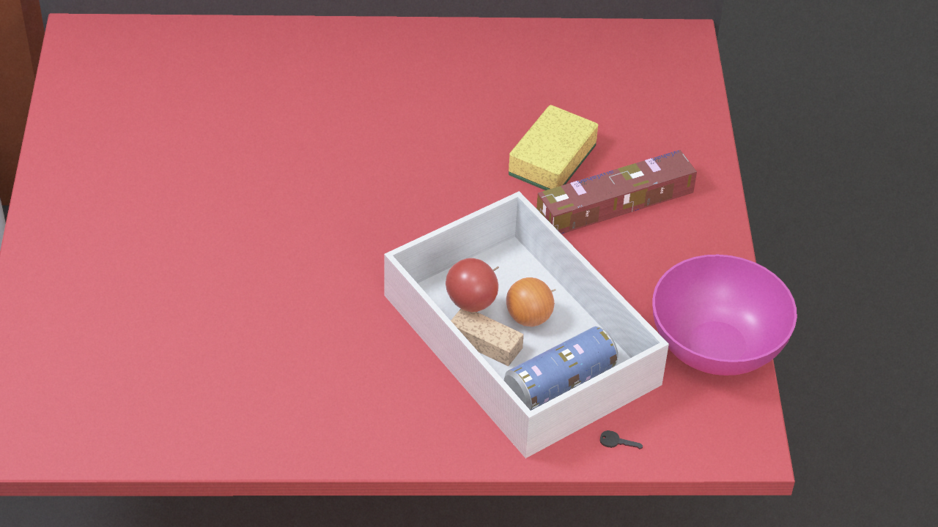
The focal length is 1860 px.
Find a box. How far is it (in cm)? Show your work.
Position in the image: (489, 336)
Edges: (451, 319), (519, 351)
Span in pixels = sqrt((519 - 451)^2 + (351 - 319)^2) = 75 px
Real span: about 9.1 cm
Distance = focal length * real span / span in pixels = 1860 * 9.1 / 75 = 225.7 cm
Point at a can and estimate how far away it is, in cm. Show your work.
Position in the image: (563, 367)
Edges: (514, 392), (613, 341)
Span in pixels = sqrt((613 - 514)^2 + (392 - 341)^2) = 111 px
Real span: about 13.7 cm
Distance = focal length * real span / span in pixels = 1860 * 13.7 / 111 = 229.6 cm
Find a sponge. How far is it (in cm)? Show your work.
Position in the image: (552, 148)
Edges: (529, 130), (577, 168)
Span in pixels = sqrt((577 - 529)^2 + (168 - 130)^2) = 61 px
Real span: about 8.2 cm
Distance = focal length * real span / span in pixels = 1860 * 8.2 / 61 = 250.0 cm
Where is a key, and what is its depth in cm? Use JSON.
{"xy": [615, 440], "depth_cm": 215.5}
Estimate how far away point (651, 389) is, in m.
2.209
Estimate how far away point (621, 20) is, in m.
2.684
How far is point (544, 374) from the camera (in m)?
2.155
